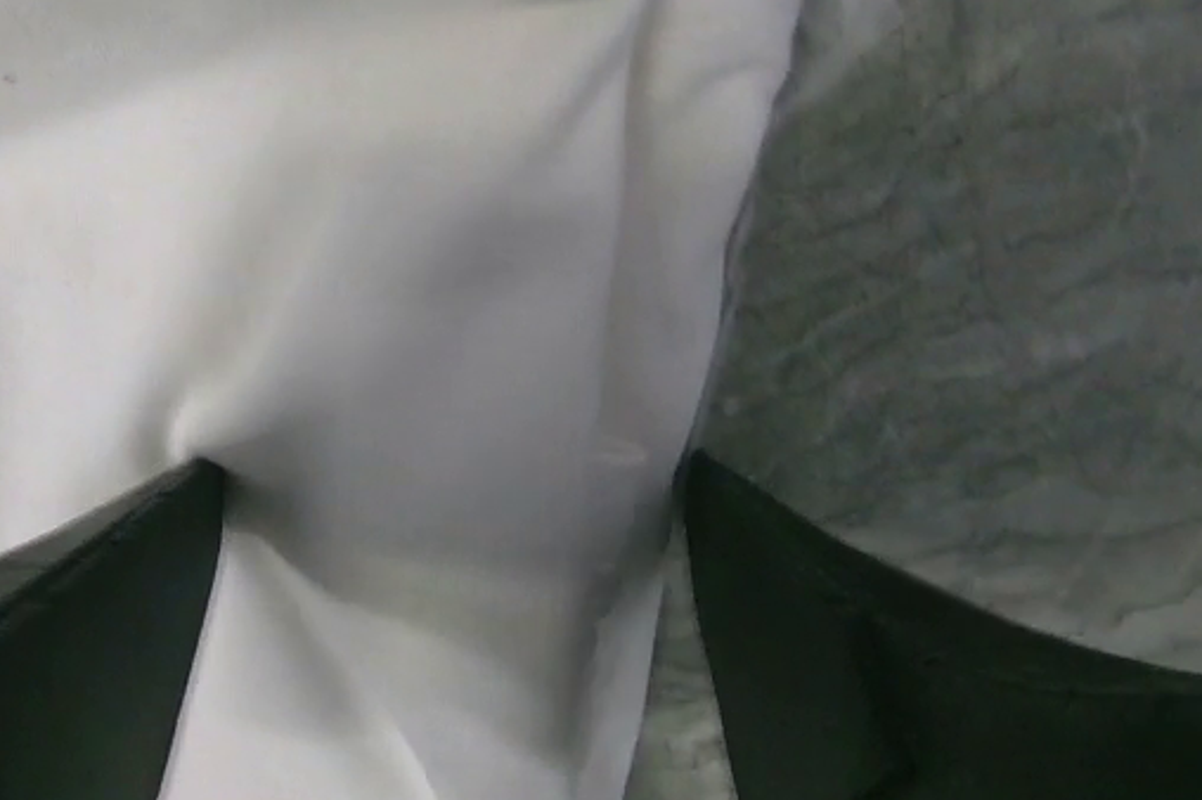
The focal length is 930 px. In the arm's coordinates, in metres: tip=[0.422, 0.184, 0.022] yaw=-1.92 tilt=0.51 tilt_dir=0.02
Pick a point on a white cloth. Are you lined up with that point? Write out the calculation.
White cloth: pixel (304, 145)
Where the gripper would land: (449, 482)
Error right in the image ≈ -0.016 m
Error up in the image ≈ 0.054 m
Image right, in the arm's axes = (cos(yaw), sin(yaw)) = (cos(-1.92), sin(-1.92)) = (-0.342, -0.940)
Image up, in the arm's axes = (-sin(yaw), cos(yaw)) = (0.940, -0.342)
Move = error right × image right + error up × image up = -0.016 × (-0.342, -0.940) + 0.054 × (0.940, -0.342) = (0.056, -0.003) m
New position = tip + move = (0.422, 0.184) + (0.056, -0.003) = (0.478, 0.181) m
Length of the move = √(0.056² + (-0.003)²) = 0.056 m
Lined up (within 0.02 m)? 0.056 ≥ 0.02, so no
